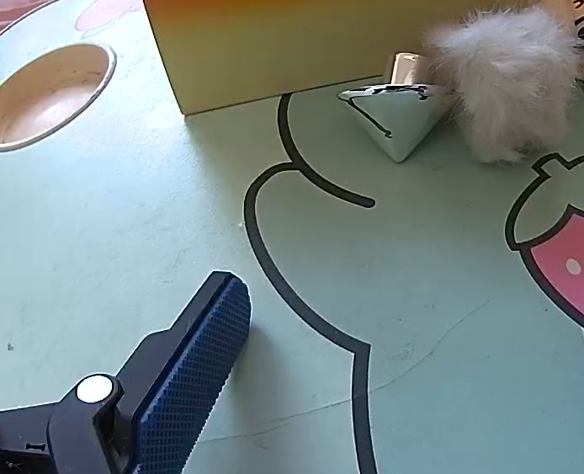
am i right that point (343, 392) is further from camera than point (489, 164)
Answer in JSON. Answer: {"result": false}
am i right that point (270, 7) is further from camera than point (343, 401)
Answer in JSON. Answer: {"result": true}
am i right that point (177, 268) is further from camera than point (308, 348)
Answer in JSON. Answer: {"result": true}
How far does point (343, 392) sit from point (308, 348)? I need it in inches. Answer in JSON. Answer: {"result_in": 0.5}
In this image, is point (413, 173) over 10 in away from the camera? Answer in JSON. Answer: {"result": false}
Can you measure point (177, 268) to point (413, 173)? I need it in inches. Answer in JSON. Answer: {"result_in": 2.9}
